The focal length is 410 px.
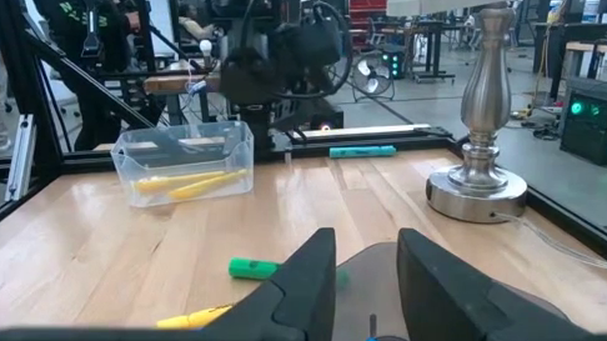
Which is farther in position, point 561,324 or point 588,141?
point 588,141

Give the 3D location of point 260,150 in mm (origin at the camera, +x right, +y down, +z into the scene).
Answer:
(-78, -36, 752)

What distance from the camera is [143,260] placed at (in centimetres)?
47.2

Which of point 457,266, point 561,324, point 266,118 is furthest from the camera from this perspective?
point 266,118

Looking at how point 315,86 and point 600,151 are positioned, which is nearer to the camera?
point 315,86

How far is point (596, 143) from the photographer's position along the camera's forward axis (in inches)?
120.02

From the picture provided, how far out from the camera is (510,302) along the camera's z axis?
64mm

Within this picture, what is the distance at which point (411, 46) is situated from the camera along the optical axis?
475.5cm

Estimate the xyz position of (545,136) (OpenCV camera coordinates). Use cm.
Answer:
(222.5, -31.1, 363.4)

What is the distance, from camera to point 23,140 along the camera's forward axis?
2.377 ft

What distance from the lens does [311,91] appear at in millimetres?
538

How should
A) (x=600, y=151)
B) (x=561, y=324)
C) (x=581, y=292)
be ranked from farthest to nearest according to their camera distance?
1. (x=600, y=151)
2. (x=581, y=292)
3. (x=561, y=324)

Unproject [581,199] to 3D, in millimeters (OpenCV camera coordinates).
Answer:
(1745, 179, 2444)

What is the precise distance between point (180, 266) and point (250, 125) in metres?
0.334

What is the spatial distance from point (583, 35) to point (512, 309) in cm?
405.8

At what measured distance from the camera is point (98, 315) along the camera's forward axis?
37.9cm

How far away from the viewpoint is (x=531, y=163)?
3.056 meters

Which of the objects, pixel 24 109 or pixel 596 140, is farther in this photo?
pixel 596 140

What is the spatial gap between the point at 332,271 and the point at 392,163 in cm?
67.2

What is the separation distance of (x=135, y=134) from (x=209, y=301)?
1.230ft

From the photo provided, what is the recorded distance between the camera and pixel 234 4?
0.455m

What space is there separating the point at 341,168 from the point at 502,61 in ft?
1.078

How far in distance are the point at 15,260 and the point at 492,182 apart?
586 mm
